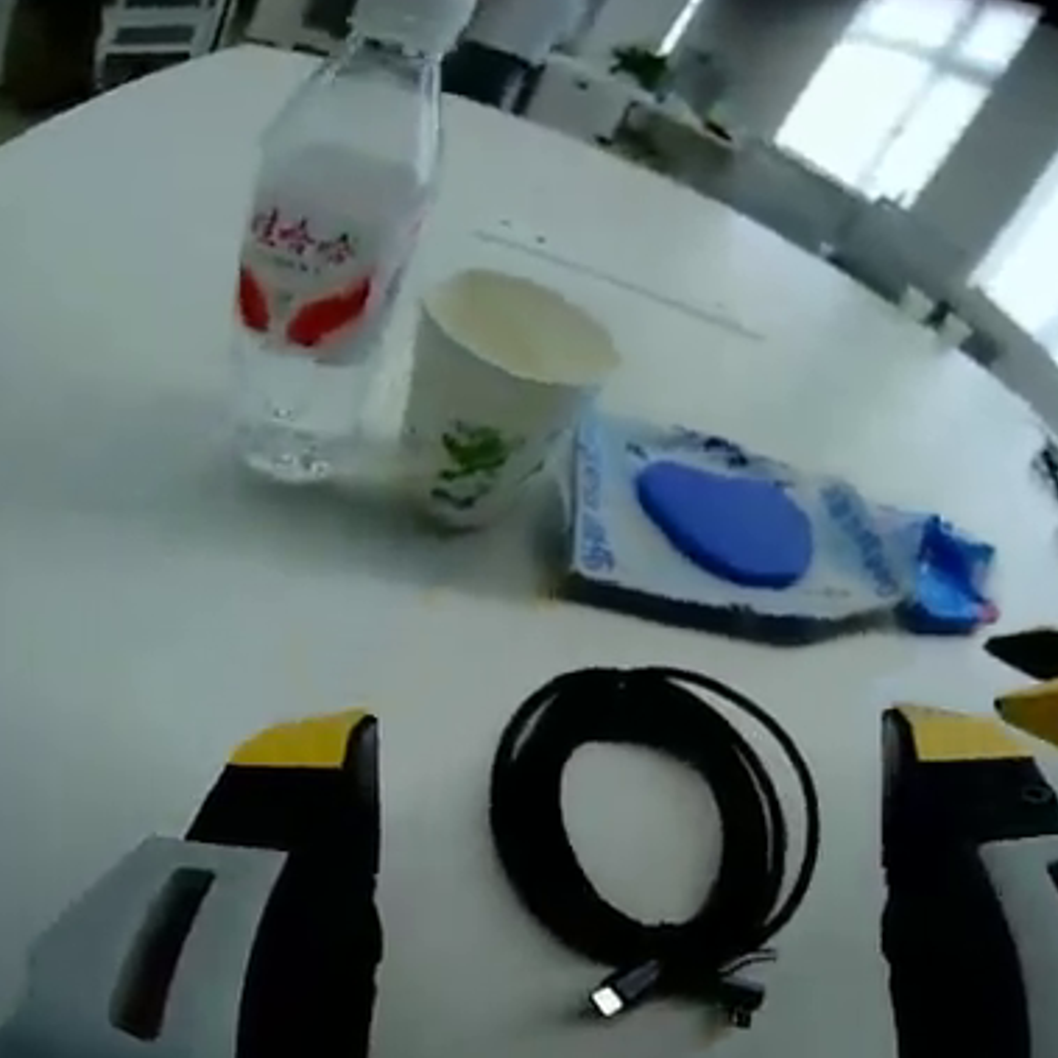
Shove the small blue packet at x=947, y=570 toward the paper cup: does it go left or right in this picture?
left

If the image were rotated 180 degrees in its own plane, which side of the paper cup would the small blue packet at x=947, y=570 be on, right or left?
left

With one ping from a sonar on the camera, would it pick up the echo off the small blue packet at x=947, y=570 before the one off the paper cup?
no

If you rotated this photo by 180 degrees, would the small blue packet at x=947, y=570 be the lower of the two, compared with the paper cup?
no

